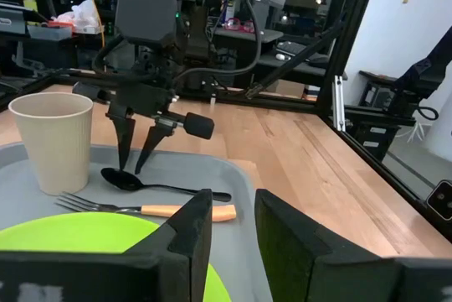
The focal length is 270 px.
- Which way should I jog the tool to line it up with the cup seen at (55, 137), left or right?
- Left, judging by the image.
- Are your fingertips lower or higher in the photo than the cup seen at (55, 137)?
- In the photo, the fingertips appear lower than the cup seen at (55, 137).
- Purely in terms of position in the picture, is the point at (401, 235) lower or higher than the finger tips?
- In the picture, the point at (401, 235) appears lower than the finger tips.
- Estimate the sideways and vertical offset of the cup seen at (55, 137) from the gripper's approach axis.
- Move 168 mm left and 25 mm down.
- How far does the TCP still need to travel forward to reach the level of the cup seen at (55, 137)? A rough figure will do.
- About 169 mm, forward only.
